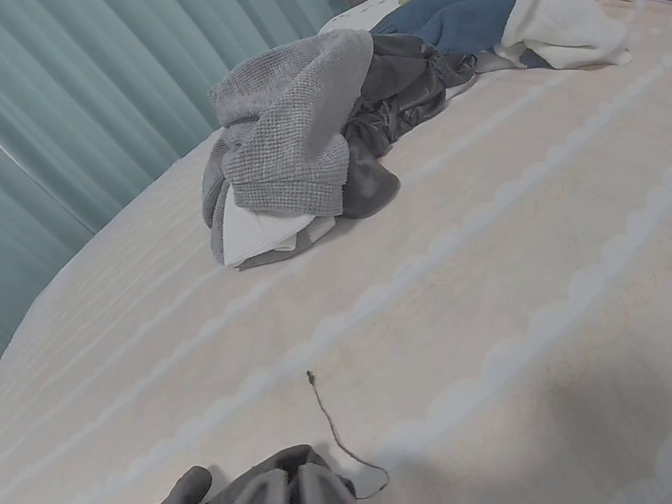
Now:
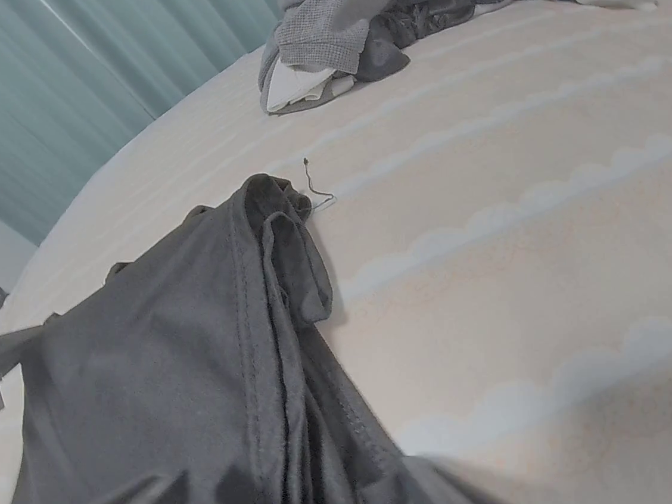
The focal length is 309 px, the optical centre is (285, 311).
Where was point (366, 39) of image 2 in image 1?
[349, 165]
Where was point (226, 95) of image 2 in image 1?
[164, 219]
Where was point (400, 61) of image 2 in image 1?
[390, 185]
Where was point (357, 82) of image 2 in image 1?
[340, 221]
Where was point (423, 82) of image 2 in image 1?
[439, 225]
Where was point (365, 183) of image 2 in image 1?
[430, 445]
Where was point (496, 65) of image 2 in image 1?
[526, 189]
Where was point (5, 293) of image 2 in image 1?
out of view
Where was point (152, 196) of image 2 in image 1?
[98, 374]
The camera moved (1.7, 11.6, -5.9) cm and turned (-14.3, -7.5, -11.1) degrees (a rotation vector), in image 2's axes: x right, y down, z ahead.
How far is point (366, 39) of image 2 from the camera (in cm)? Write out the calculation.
Match in image 1: (349, 165)
Lens distortion: too large to triangulate
Depth: about 22.7 cm
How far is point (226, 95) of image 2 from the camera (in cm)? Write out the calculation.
Match in image 1: (164, 219)
Lens distortion: too large to triangulate
Depth: about 57.5 cm
